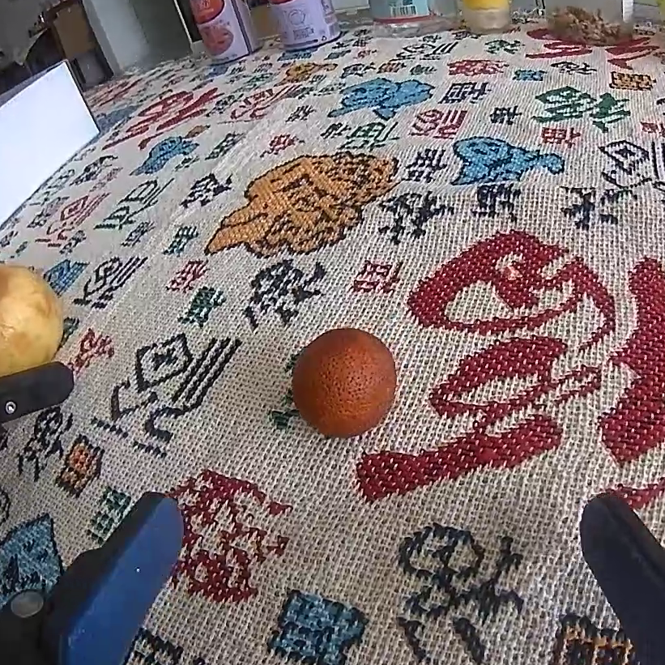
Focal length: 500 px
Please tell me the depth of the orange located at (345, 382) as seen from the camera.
13.7 centimeters.
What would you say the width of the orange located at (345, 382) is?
3.1 centimeters.
